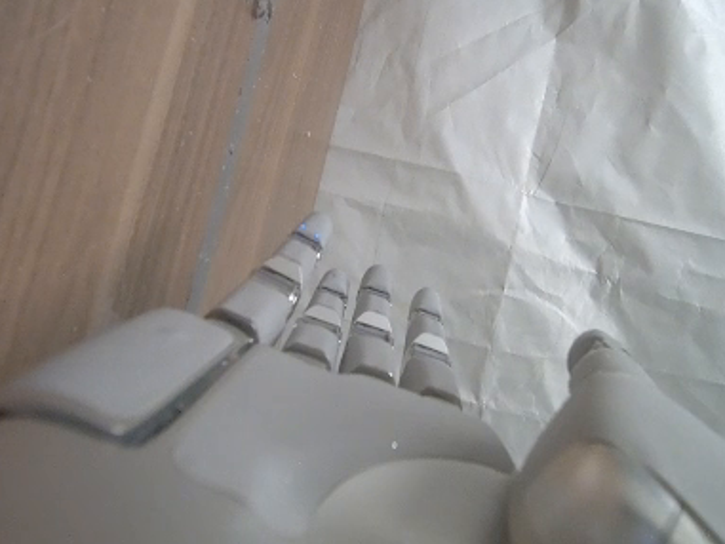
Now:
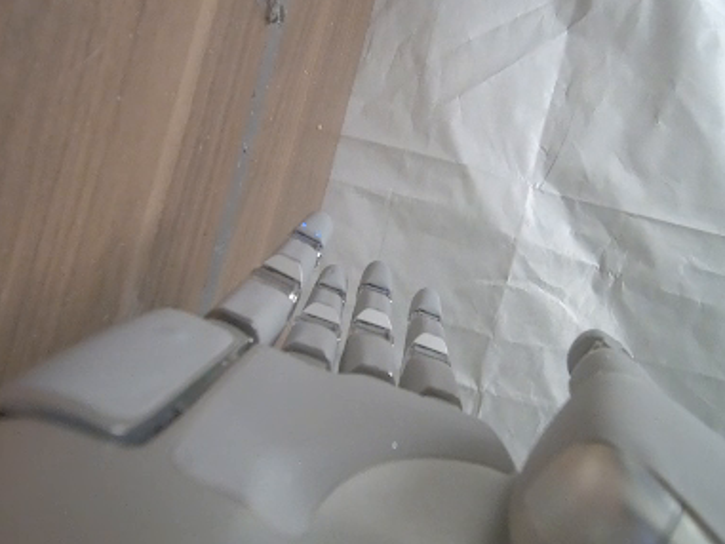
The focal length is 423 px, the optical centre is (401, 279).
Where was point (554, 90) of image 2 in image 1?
[545, 97]
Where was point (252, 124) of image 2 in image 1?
[238, 124]
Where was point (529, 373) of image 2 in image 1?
[529, 385]
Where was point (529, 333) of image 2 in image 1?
[528, 343]
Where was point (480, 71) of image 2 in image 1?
[470, 79]
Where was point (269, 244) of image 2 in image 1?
[261, 251]
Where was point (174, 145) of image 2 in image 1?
[153, 138]
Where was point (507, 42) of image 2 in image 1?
[496, 50]
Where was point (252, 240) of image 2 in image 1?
[240, 248]
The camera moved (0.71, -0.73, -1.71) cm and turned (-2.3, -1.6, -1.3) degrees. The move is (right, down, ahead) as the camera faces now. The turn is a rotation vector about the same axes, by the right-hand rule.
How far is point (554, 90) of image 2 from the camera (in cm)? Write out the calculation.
In image 1: (545, 97)
Lens distortion: small, but non-square pixels can throw off triangulation
Depth ≈ 52.4 cm
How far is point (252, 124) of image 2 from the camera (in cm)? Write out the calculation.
In image 1: (238, 124)
Lens distortion: small, but non-square pixels can throw off triangulation
Depth ≈ 27.8 cm
